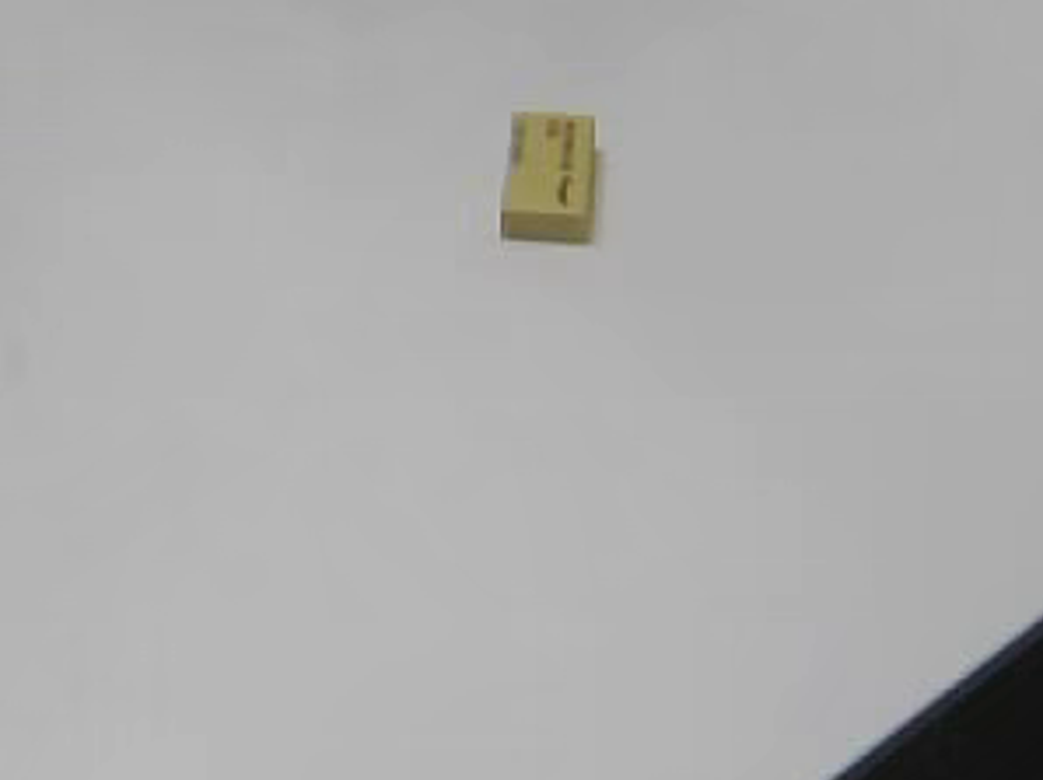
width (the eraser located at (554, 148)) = 2 centimeters
